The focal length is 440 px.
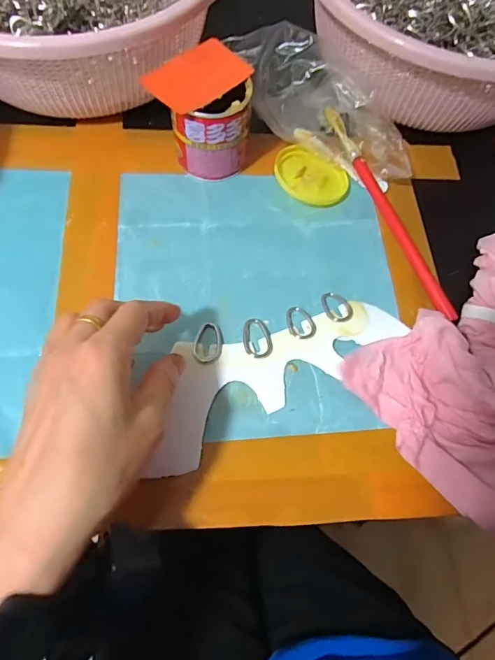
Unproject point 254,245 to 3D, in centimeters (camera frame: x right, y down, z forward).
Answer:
(0.6, -7.1, 36.6)

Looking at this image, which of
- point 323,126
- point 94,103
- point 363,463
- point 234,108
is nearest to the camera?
point 363,463

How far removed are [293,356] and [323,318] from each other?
4.0cm

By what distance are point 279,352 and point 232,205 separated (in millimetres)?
141

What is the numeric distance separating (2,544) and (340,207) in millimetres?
336

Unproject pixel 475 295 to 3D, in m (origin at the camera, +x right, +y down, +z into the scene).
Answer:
(0.177, -0.027, 0.342)

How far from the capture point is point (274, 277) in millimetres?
356

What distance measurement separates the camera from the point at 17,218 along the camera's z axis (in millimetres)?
364

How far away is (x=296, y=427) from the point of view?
30.7cm

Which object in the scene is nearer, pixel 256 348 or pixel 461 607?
pixel 256 348

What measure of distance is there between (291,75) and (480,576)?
104.0 cm

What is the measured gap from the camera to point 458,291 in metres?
0.358

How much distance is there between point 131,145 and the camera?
1.334ft

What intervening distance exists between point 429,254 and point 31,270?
0.328 metres

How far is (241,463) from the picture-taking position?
0.962ft

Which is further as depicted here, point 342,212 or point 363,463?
point 342,212

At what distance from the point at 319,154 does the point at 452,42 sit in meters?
0.226

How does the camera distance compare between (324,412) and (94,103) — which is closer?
(324,412)

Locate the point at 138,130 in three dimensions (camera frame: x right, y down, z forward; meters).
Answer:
(-0.102, -0.188, 0.415)

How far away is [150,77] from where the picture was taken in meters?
0.334

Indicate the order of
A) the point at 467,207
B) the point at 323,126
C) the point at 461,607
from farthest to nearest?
1. the point at 461,607
2. the point at 467,207
3. the point at 323,126

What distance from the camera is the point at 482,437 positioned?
29.3 centimetres

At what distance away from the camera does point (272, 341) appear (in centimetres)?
33.2
